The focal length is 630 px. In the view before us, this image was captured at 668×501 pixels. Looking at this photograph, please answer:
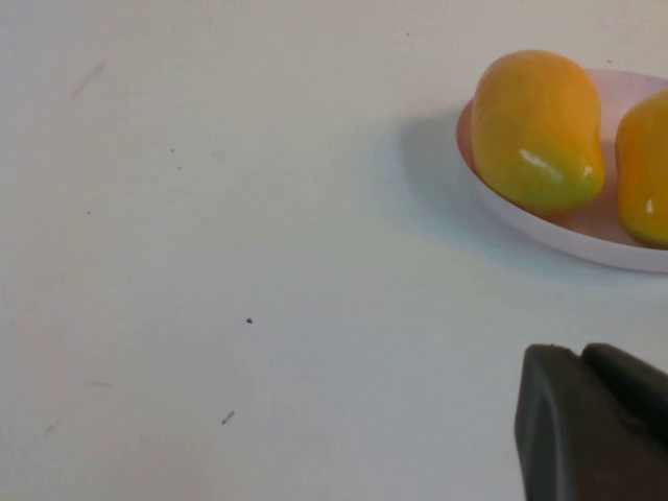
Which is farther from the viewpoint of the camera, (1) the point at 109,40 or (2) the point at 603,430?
(1) the point at 109,40

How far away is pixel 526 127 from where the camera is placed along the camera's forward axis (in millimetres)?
303

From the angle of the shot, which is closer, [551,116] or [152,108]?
[551,116]

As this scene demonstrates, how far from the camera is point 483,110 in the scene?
325 mm

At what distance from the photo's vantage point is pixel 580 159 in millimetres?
293

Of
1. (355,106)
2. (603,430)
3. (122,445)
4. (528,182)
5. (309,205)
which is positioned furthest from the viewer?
(355,106)

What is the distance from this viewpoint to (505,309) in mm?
290

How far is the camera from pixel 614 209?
322mm

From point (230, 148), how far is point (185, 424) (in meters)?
0.19

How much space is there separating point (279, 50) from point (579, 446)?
0.45 m

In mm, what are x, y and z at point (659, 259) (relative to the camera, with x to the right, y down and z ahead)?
(151, 0, 293)

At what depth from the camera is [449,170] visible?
0.37m

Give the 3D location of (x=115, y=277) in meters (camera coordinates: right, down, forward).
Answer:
(-0.106, 0.009, 0.312)

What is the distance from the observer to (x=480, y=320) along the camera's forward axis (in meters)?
0.29

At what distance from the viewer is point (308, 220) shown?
13.36 inches

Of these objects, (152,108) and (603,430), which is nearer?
(603,430)

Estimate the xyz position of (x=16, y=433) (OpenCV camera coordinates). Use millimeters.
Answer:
(-123, 69, 250)

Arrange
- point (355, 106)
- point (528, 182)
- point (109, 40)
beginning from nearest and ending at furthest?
point (528, 182)
point (355, 106)
point (109, 40)

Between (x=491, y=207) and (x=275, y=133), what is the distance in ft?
0.49

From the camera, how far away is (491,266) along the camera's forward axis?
0.31m

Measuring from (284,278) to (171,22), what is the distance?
315 millimetres

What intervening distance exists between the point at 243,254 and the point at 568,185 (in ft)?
0.53

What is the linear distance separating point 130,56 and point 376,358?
1.094 ft
